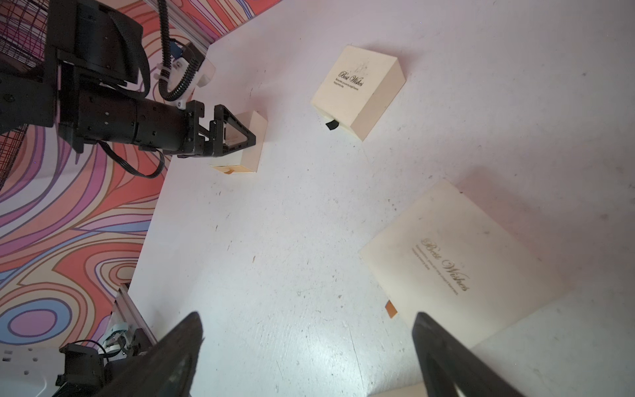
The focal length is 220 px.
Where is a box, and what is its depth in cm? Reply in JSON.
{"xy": [364, 80], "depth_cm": 25.1}
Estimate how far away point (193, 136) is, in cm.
30.0
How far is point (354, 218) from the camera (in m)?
0.255
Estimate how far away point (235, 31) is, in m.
0.596
